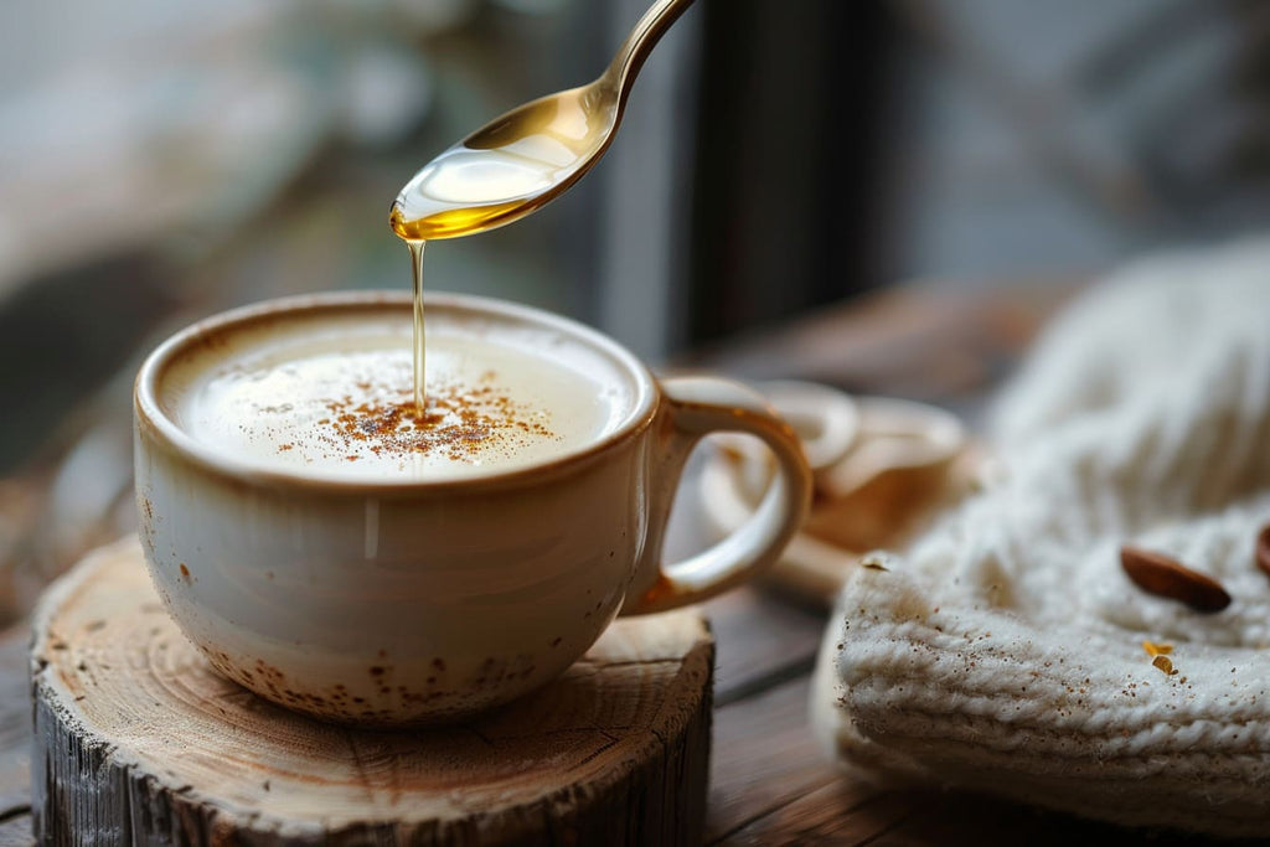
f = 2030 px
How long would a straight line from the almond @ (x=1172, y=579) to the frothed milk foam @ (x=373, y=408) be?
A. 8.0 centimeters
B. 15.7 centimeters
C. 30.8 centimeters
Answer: B. 15.7 centimeters
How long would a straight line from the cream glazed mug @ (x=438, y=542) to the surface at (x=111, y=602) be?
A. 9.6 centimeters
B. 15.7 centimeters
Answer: A. 9.6 centimeters
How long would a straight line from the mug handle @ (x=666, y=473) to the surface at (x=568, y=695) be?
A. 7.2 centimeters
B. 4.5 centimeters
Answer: B. 4.5 centimeters
